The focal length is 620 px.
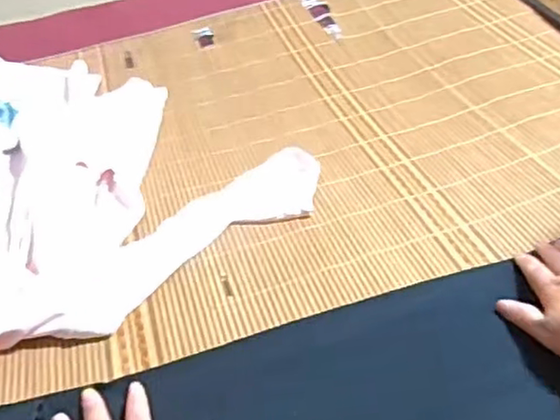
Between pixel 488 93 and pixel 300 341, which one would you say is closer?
pixel 300 341

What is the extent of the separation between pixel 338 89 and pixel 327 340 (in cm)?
47.4

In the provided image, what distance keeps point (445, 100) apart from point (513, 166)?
0.184 meters

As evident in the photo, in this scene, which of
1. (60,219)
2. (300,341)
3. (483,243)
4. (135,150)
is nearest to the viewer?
(300,341)

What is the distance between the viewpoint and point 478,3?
1.106 meters

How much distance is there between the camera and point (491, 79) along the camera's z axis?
0.933m

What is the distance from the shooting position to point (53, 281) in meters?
0.668

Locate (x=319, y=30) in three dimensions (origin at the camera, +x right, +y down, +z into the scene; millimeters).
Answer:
(72, -324, 1086)

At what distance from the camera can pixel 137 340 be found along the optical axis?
620 millimetres

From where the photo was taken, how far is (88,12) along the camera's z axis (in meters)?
1.312

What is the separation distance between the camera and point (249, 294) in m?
0.655

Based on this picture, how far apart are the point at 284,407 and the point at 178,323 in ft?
0.475

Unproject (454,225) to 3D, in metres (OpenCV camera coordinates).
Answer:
(0.197, 0.015, 0.707)

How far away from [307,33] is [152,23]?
335 millimetres

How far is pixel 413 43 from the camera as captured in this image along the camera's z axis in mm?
1040

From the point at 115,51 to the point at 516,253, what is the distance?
30.05 inches

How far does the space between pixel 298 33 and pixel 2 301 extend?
676 mm

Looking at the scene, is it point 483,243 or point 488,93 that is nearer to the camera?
point 483,243

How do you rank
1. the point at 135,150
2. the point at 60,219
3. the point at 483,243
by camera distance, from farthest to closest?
the point at 135,150, the point at 60,219, the point at 483,243

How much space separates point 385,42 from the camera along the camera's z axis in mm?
1045

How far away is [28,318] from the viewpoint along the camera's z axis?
0.623 m

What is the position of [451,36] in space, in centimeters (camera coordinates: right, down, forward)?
(29.7, -30.2, 104.3)
